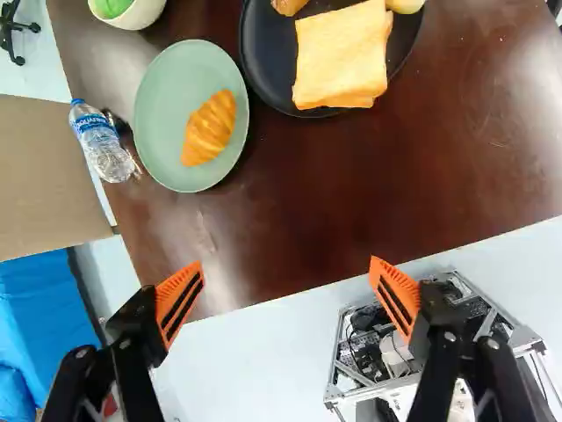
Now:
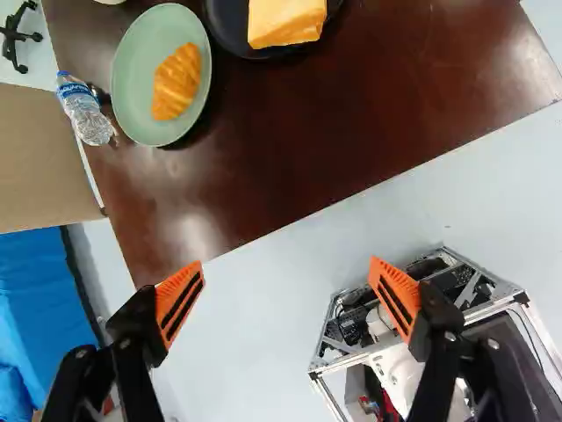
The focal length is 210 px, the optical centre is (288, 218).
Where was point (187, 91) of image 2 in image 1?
[221, 141]
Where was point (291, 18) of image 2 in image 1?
[346, 87]
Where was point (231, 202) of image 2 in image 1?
[263, 255]
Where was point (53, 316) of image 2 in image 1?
[55, 319]
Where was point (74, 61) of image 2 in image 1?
[88, 85]
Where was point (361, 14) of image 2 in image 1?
[417, 81]
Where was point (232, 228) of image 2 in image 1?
[259, 279]
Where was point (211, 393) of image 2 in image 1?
[214, 397]
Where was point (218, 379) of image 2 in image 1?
[221, 384]
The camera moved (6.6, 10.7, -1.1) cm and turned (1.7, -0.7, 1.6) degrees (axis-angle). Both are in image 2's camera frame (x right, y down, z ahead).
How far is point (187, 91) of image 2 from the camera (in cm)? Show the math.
Match in image 1: (221, 141)
Lens distortion: small
Without the rotation = (221, 141) rotated by (-1.7, 0.7, -1.6) degrees = (222, 150)
Shift in y = 150 - 91 = 59 px
Pixels from centre = 150 - 218 = -68 px
Depth = (focal length * move down - pixels from centre * move ahead) / shift = (210 * 10.7 - (-68) * (-1.1)) / 59 = (2247 - 74.8) / 59 = 2172.2 / 59 = 36.8 cm
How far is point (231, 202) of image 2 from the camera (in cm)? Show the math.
Match in image 1: (263, 255)
Lens distortion: small
Without the rotation = (263, 255) rotated by (-1.7, 0.7, -1.6) degrees = (267, 262)
Shift in y = 262 - 202 = 60 px
Pixels from centre = 262 - 218 = 44 px
Depth = (focal length * move down - pixels from centre * move ahead) / shift = (210 * 10.7 - 44 * (-1.1)) / 60 = (2247 - (-48.4)) / 60 = 2295.4 / 60 = 38.3 cm
